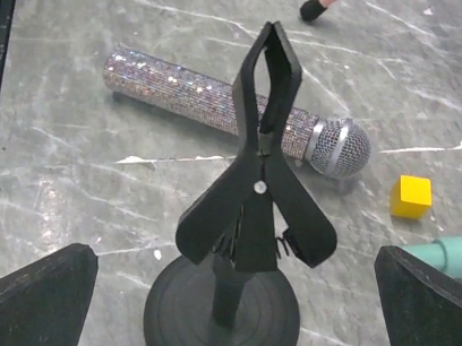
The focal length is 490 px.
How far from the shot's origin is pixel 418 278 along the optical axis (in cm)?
11.2

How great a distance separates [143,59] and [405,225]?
0.848 ft

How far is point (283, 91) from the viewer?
0.489 ft

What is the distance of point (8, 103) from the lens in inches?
17.23

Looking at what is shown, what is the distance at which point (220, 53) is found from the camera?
485 mm

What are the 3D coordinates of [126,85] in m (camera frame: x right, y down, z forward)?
(-0.088, -0.074, 0.424)

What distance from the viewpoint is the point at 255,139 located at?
15.3cm

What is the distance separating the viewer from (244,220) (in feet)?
0.505

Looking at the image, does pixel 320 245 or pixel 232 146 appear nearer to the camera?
pixel 320 245

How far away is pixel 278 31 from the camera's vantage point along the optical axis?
15.1 cm

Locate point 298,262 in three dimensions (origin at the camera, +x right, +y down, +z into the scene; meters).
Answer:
(0.052, 0.070, 0.376)

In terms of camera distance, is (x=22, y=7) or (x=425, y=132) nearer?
(x=425, y=132)

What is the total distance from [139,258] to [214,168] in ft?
0.325

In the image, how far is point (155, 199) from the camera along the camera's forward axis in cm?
39.7

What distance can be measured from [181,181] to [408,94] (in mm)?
239

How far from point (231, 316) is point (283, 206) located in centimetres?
19.1

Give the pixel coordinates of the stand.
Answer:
(223,339)

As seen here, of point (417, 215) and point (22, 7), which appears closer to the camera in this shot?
point (417, 215)
